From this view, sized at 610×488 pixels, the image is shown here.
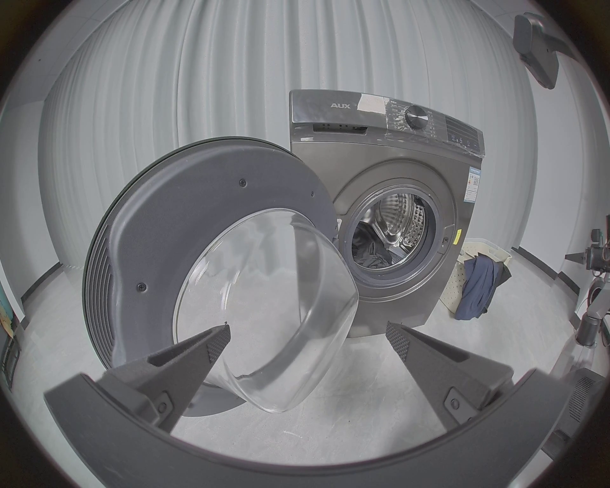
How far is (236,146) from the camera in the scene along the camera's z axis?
13.8 cm

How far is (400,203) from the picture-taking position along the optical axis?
684 mm

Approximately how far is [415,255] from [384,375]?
0.460 metres

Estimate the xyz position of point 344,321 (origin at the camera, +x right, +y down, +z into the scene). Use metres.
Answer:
(0.075, 0.148, 0.291)

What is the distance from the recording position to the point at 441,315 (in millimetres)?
676

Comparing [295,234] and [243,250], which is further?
[295,234]

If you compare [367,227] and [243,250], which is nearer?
[243,250]

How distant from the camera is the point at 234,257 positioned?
0.168m

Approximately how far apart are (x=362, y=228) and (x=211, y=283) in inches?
27.10

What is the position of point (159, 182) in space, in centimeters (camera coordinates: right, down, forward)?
(-10.7, -4.5, 9.3)

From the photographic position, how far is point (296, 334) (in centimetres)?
33.3

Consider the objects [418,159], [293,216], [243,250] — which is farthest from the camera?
[418,159]

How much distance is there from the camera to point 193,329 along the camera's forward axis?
13.4 centimetres

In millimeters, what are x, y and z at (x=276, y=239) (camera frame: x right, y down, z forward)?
(-36, -5, 211)

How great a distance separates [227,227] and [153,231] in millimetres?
67

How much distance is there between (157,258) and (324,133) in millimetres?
364

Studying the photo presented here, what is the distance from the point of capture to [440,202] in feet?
1.277

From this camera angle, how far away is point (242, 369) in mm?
223

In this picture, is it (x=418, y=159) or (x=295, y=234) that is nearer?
(x=295, y=234)

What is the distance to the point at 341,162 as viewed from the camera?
34.4 cm

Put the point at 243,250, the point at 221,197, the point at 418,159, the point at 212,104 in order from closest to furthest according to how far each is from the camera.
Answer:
1. the point at 221,197
2. the point at 243,250
3. the point at 418,159
4. the point at 212,104

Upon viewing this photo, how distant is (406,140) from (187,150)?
426 millimetres

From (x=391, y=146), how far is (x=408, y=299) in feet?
1.695
